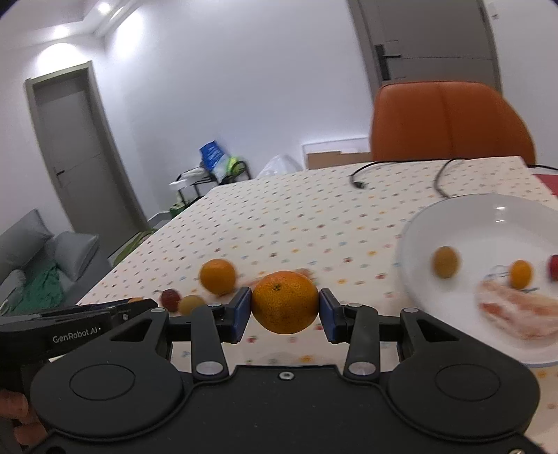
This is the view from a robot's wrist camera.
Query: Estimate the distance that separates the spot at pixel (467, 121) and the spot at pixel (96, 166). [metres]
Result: 2.93 metres
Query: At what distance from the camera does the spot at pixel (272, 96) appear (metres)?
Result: 1.61 metres
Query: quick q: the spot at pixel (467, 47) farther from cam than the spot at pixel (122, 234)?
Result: No
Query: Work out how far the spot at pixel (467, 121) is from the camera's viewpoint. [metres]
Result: 0.51 metres
